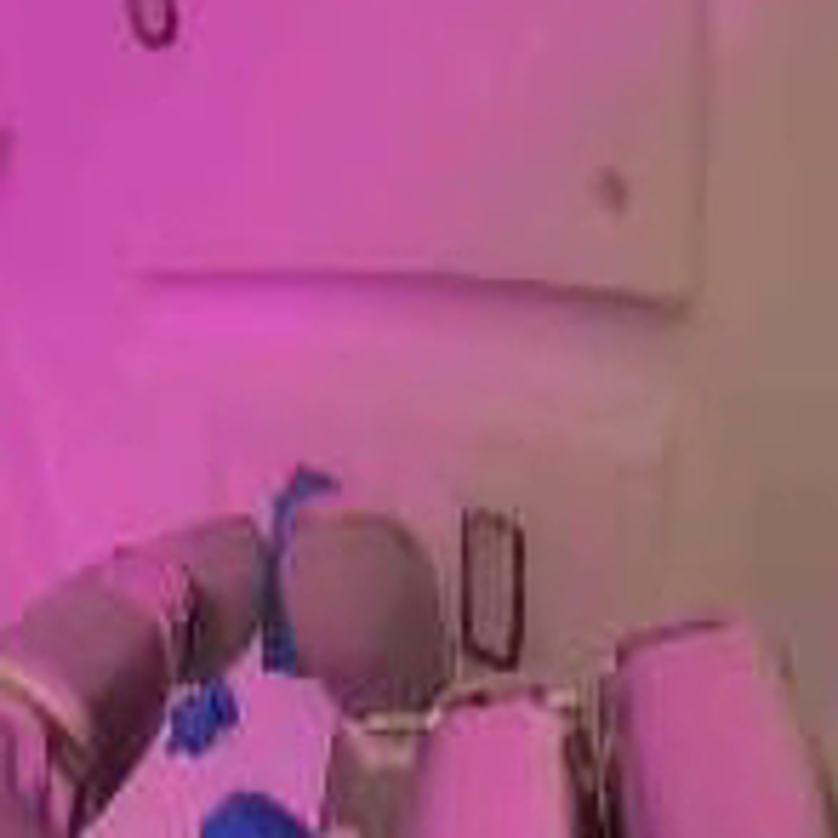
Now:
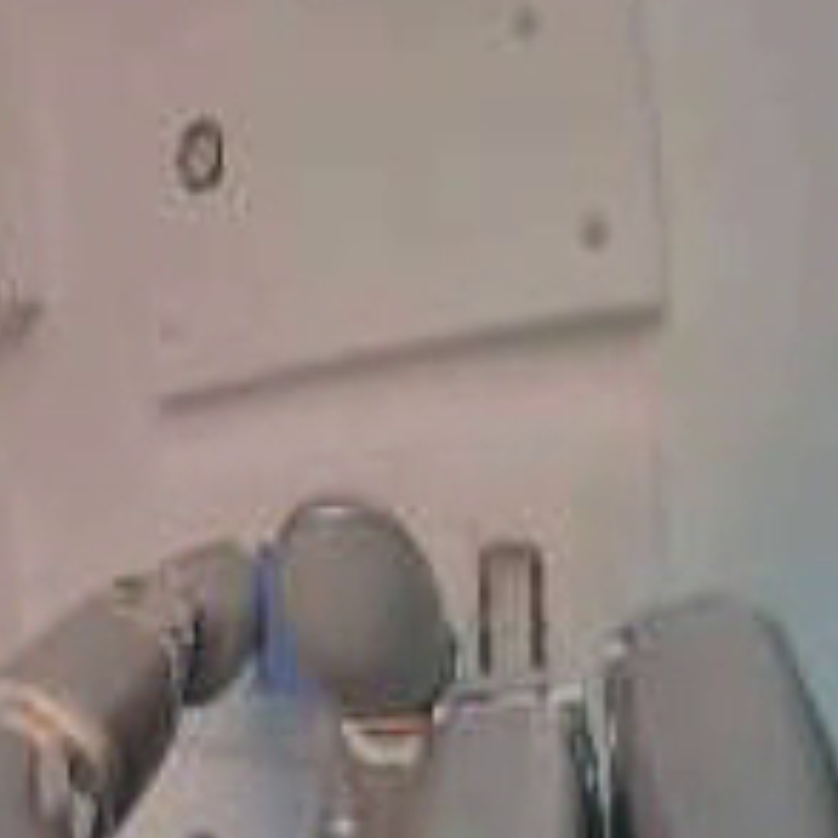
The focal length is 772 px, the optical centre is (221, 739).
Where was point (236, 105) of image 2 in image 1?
out of view
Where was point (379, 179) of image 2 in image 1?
[356, 71]
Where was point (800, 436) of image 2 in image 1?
[835, 485]
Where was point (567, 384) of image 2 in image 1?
[573, 353]
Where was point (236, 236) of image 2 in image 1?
[200, 106]
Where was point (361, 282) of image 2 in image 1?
[341, 192]
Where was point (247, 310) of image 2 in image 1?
[219, 198]
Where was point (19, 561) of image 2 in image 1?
[24, 399]
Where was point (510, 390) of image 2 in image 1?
[509, 343]
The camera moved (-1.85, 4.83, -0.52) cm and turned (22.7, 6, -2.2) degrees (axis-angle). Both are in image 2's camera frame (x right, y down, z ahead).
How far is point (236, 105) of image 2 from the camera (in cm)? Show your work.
Same point in image 1: out of view, so can't triangulate
Depth ≈ 14.1 cm
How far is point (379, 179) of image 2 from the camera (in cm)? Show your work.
Same point in image 1: (356, 71)
Lens distortion: too large to triangulate
Depth ≈ 12.7 cm
